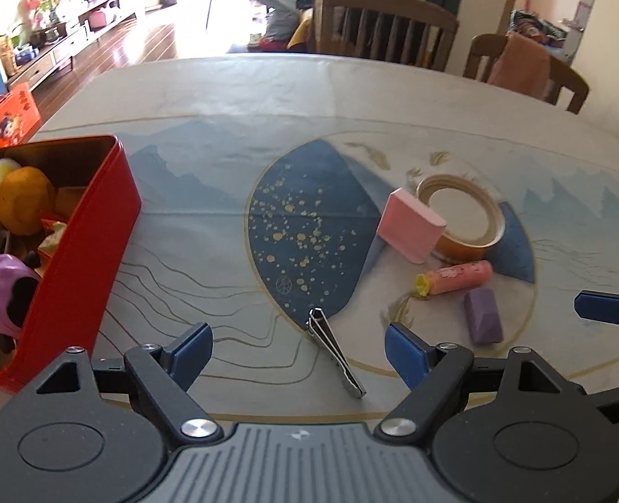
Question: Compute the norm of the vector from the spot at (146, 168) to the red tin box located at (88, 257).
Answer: Roughly 130 millimeters.

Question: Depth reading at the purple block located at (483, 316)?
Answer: Around 199 millimeters.

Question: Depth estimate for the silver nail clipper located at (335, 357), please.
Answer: Depth: 190 millimeters.

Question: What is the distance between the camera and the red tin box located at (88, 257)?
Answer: The red tin box located at (88, 257) sits about 174 millimeters away.

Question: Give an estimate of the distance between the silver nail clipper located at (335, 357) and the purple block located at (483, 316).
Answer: Looks like 101 millimeters.

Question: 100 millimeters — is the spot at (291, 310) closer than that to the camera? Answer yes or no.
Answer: No.

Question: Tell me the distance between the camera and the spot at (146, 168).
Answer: It's about 277 millimeters away.

